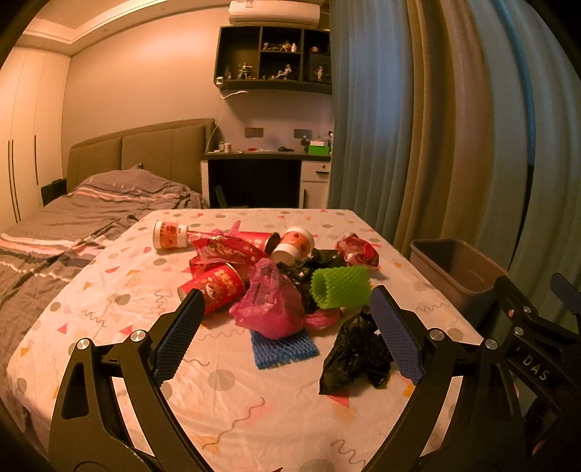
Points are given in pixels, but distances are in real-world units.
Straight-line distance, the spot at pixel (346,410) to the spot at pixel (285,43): 223 centimetres.
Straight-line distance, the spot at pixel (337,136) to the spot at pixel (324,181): 35 centimetres.
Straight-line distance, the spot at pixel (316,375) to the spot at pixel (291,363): 4 centimetres.
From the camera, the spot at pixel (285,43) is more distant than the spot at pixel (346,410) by 125 centimetres.
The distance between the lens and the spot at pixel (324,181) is 156 centimetres.
